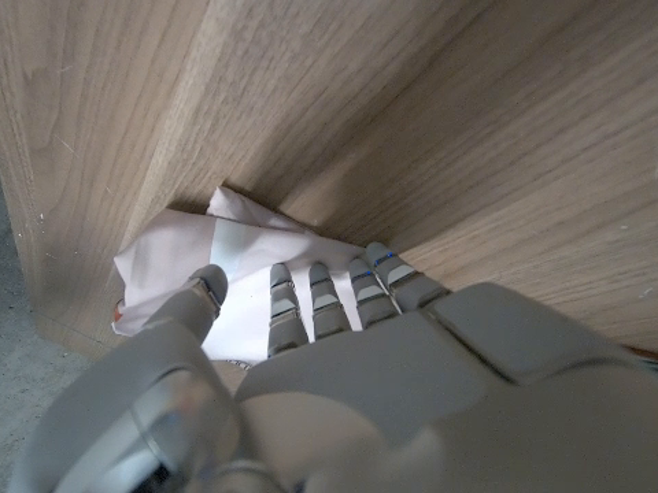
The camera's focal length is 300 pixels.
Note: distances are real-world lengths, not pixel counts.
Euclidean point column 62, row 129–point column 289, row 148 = 158 mm
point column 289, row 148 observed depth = 167 mm
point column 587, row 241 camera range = 181 mm
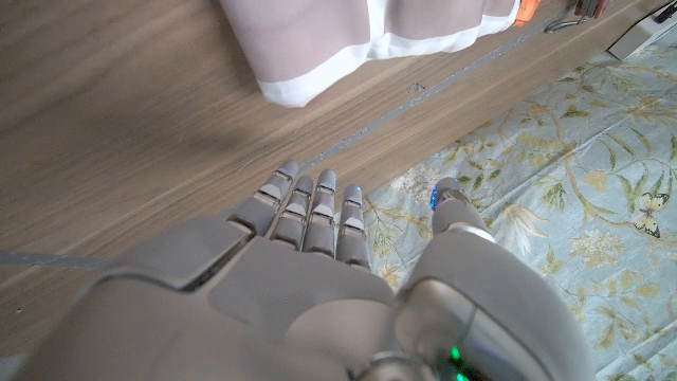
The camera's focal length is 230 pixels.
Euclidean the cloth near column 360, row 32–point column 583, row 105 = 685 mm
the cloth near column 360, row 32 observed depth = 157 mm
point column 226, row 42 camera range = 150 mm
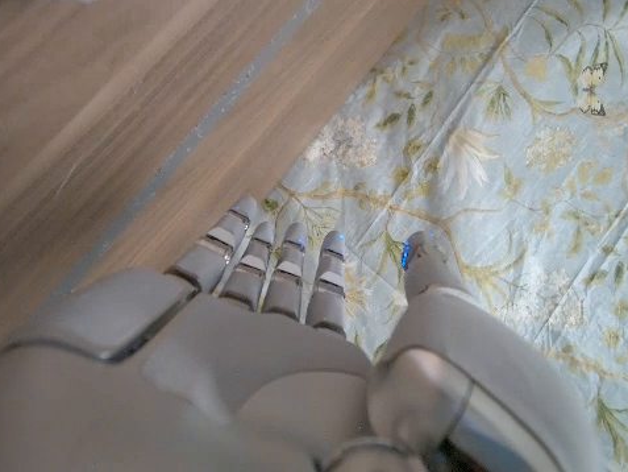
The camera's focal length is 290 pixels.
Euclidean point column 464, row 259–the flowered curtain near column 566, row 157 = 247 mm
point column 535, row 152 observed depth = 518 mm
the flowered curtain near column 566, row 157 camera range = 521 mm
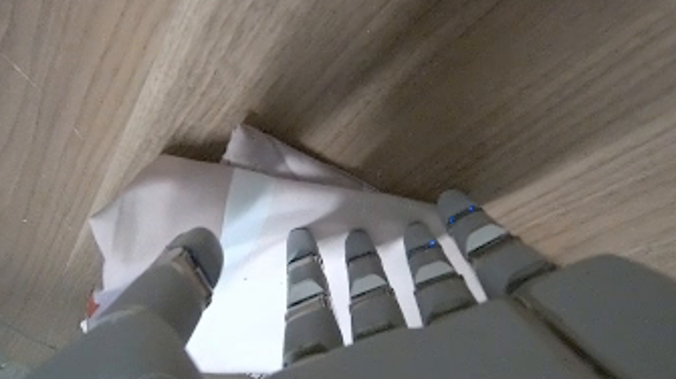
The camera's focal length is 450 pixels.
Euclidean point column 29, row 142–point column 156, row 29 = 140 mm
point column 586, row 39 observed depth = 147 mm
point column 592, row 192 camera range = 189 mm
